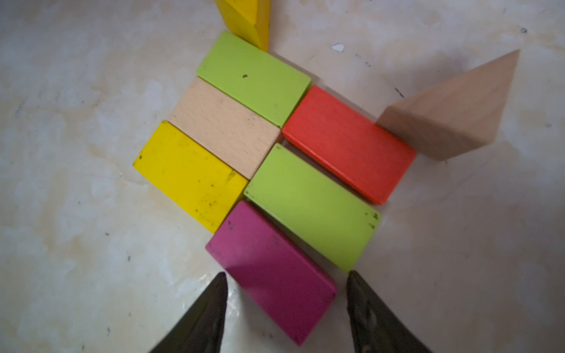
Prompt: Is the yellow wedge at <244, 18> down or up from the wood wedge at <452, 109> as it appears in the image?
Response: Up.

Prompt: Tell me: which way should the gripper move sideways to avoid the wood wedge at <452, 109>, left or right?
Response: Left.

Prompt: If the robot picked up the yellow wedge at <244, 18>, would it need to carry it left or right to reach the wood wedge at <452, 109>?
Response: Right.

